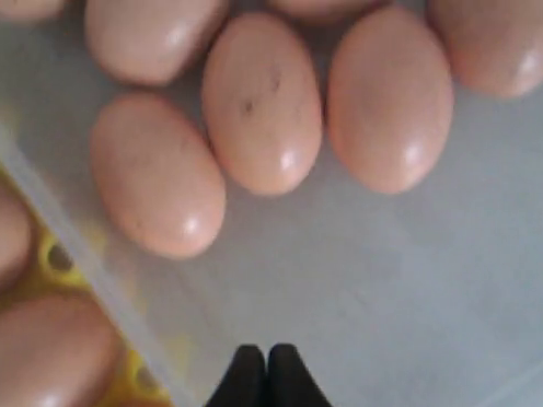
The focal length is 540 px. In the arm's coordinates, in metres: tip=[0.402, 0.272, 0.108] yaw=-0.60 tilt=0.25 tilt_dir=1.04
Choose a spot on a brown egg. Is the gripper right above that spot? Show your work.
Brown egg: pixel (506, 44)
Spot straight below the gripper: (270, 290)
Offset right in the image ≈ 0.073 m
Offset up in the image ≈ 0.089 m
Image right, in the arm's axes = (cos(yaw), sin(yaw)) = (cos(-0.60), sin(-0.60)) = (0.825, -0.565)
Image up, in the arm's axes = (-sin(yaw), cos(yaw)) = (0.565, 0.825)
Move = offset right · image right + offset up · image up = 0.073 · (0.825, -0.565) + 0.089 · (0.565, 0.825) = (0.111, 0.032) m
New position = tip + move = (0.402, 0.272) + (0.111, 0.032) = (0.513, 0.304) m
Length of the move = √(0.111² + 0.032²) = 0.116 m
Lined up (within 0.02 m)? 0.116 ≥ 0.02, so no
